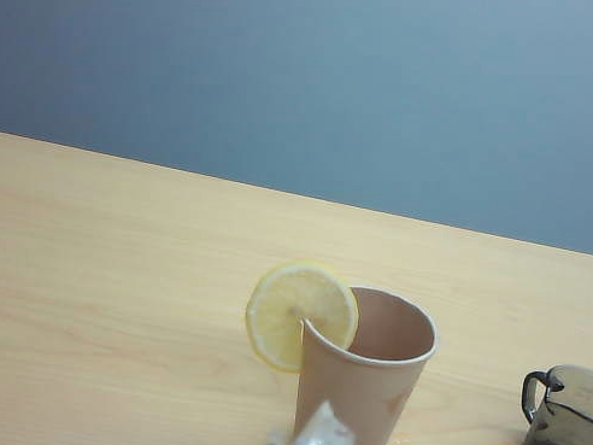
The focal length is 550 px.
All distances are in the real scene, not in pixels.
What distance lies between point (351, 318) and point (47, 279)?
268 millimetres

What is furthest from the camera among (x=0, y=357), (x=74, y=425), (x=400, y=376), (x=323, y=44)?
(x=323, y=44)

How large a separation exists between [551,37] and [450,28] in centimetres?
12.0

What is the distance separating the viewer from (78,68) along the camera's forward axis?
2.295 feet

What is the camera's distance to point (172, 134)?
719mm

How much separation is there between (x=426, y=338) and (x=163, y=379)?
17.2 centimetres

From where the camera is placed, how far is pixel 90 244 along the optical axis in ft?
1.653

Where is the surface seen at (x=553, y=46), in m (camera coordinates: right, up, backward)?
(0.305, 0.208, -0.643)

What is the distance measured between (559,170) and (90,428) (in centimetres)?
62.3

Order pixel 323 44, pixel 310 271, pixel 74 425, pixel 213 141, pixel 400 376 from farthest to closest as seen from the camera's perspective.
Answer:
pixel 213 141 > pixel 323 44 > pixel 74 425 > pixel 310 271 > pixel 400 376

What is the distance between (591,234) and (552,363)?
1.110 ft

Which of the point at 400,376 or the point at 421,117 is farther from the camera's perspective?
the point at 421,117

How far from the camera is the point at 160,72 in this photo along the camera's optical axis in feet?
2.274

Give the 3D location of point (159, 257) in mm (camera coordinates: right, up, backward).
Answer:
(-123, -32, -503)

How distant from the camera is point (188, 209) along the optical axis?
24.20 inches

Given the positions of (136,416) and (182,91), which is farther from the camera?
(182,91)

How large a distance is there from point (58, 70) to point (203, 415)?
532 mm

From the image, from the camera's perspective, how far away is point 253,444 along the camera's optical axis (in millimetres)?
317

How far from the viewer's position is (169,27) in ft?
2.209

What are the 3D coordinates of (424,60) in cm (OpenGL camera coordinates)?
(15.5, 19.4, -66.1)

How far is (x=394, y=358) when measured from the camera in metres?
0.317

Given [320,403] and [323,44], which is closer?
[320,403]

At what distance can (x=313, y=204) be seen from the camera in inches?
27.81
